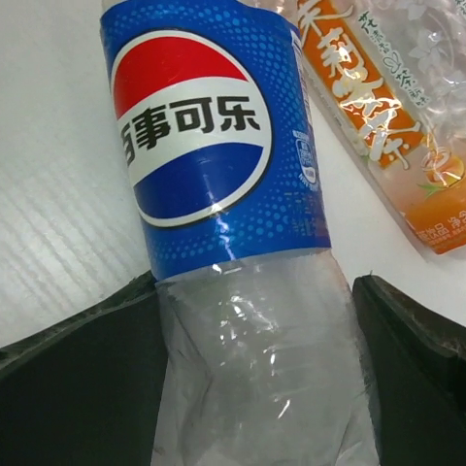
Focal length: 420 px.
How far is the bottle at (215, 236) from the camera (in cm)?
11.9
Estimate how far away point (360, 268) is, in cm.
17.6
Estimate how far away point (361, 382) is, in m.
0.12
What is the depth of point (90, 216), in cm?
14.4
